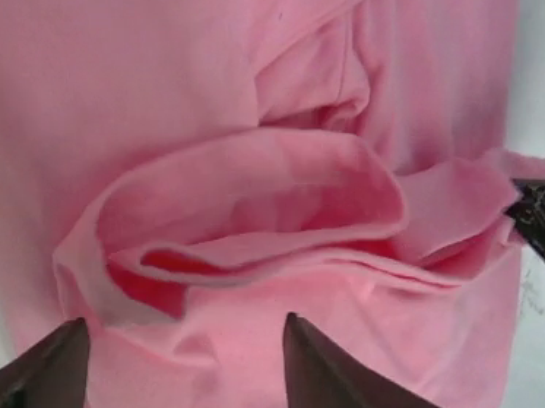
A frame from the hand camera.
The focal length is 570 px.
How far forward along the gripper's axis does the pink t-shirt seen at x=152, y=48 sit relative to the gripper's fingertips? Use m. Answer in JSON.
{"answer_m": 0.058}

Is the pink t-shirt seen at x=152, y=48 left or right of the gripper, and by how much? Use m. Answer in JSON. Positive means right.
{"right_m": -0.008}

